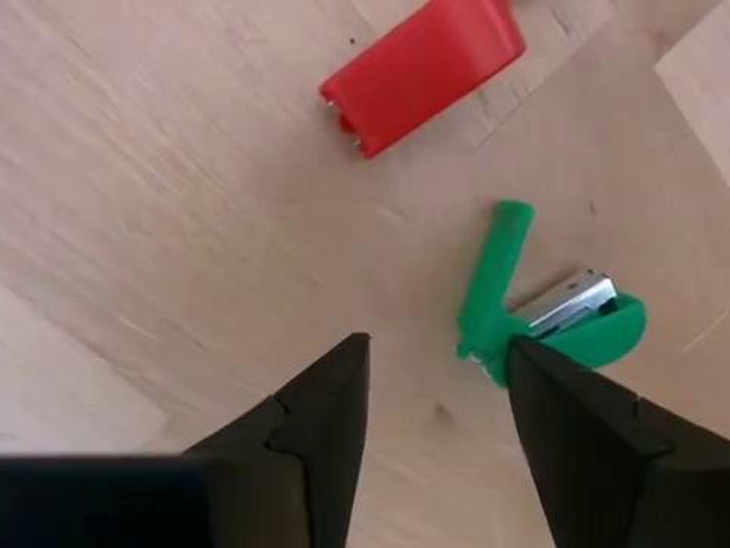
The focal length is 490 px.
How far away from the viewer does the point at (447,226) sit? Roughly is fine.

10 cm

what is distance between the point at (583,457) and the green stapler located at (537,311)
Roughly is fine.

4 cm

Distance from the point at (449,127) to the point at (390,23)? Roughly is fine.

2 cm

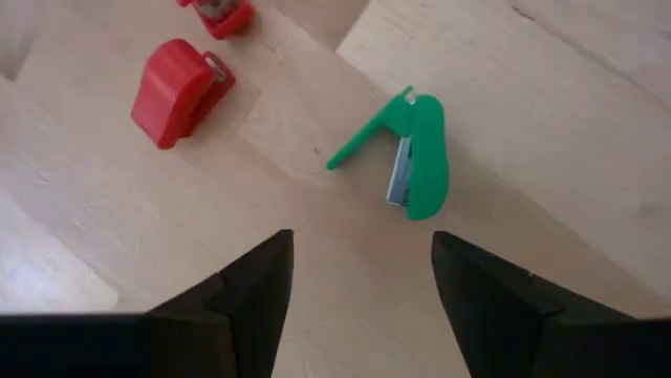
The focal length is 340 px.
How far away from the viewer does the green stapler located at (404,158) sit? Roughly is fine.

11 cm

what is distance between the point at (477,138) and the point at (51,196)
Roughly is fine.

18 cm

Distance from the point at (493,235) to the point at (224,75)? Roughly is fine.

11 cm

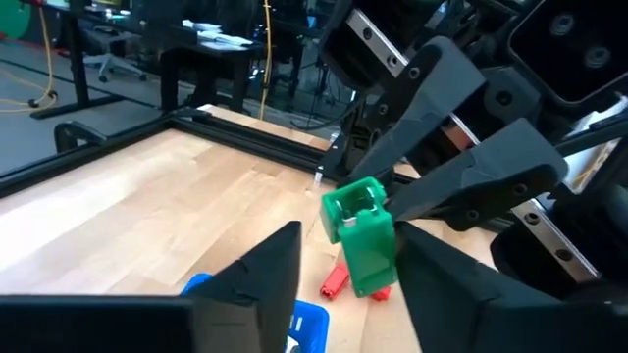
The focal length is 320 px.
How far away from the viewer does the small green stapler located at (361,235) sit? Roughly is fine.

10 cm

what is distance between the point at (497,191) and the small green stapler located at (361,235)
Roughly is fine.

7 cm

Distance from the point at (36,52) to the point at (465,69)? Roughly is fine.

441 cm

